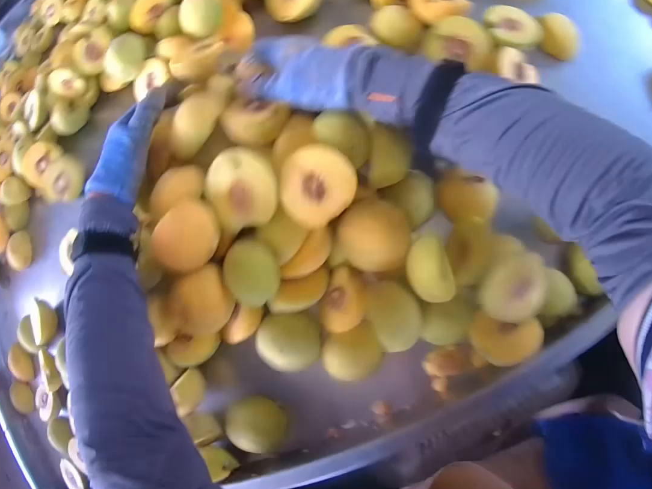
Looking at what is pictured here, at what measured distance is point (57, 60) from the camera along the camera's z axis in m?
0.396

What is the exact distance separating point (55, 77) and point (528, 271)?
0.668 m

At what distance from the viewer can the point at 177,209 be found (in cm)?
29.9

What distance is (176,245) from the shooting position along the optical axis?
307mm

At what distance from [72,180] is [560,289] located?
2.097 ft

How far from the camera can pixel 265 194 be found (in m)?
0.308

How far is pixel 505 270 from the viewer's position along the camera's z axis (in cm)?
29.5

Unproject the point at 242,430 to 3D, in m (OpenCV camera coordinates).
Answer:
(-0.095, 0.200, 0.356)

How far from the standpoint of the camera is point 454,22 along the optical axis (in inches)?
13.58

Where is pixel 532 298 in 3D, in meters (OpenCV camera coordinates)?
(0.185, 0.053, 0.295)

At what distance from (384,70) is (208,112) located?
6.81 inches

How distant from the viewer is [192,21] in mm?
376

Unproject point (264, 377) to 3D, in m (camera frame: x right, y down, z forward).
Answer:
(-0.092, 0.191, 0.504)

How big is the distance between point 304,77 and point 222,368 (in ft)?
1.223

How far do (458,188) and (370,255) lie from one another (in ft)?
0.364

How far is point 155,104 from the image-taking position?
0.318 m

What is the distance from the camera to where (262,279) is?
326mm
